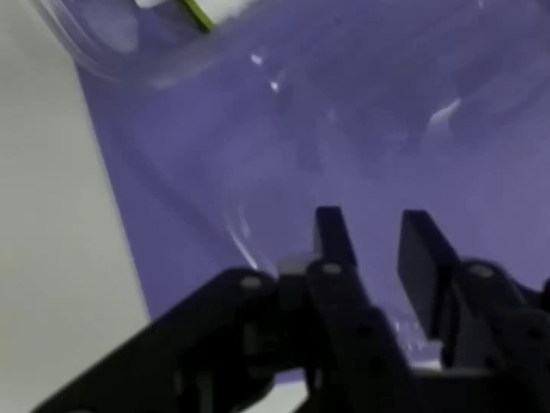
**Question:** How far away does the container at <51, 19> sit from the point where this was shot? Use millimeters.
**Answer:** approx. 247 mm

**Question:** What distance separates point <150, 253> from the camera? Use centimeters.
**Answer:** approx. 26.5 cm

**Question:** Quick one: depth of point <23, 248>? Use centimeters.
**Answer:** approx. 27.6 cm

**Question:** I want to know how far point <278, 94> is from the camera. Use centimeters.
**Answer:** approx. 23.8 cm

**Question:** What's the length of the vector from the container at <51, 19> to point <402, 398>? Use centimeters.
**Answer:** approx. 23.1 cm

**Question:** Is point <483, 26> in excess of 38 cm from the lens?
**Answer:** no

